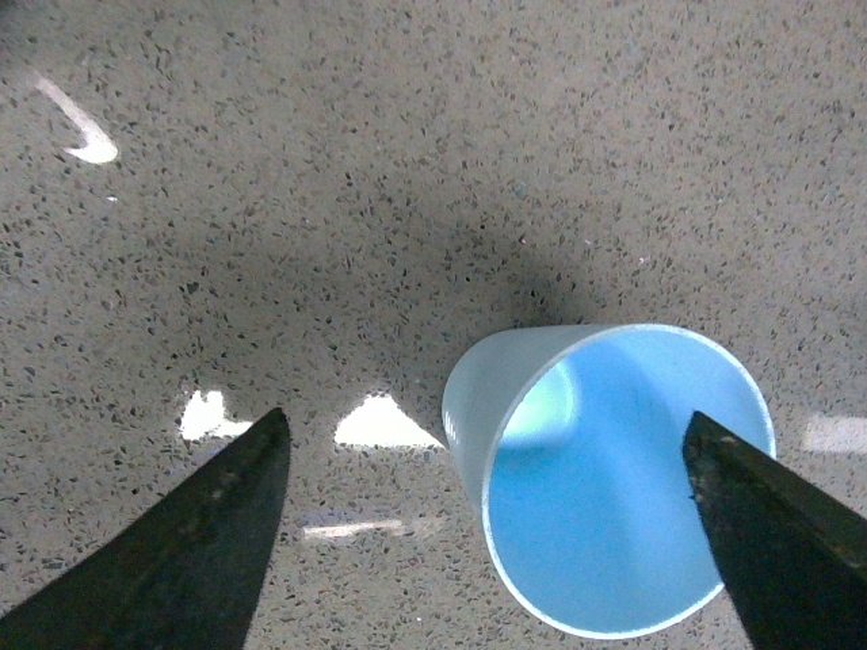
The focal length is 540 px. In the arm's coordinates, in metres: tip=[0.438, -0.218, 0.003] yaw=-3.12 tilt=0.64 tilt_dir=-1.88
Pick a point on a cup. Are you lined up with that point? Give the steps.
Cup: at (610, 501)
Where the gripper would land if lowered vertically: (393, 402)
Error right in the image ≈ 0.059 m
Error up in the image ≈ -0.027 m
Image right, in the arm's axes = (cos(yaw), sin(yaw)) = (cos(-3.12), sin(-3.12)) = (-1.000, -0.022)
Image up, in the arm's axes = (-sin(yaw), cos(yaw)) = (0.022, -1.000)
Move = error right × image right + error up × image up = 0.059 × (-1.000, -0.022) + (-0.027) × (0.022, -1.000) = (-0.060, 0.026) m
Target = tip + move = (0.438, -0.218) + (-0.060, 0.026) = (0.378, -0.192) m
Length of the move = √((-0.060)² + 0.026²) = 0.065 m
Lined up (within 0.02 m)? 0.065 ≥ 0.02, so no
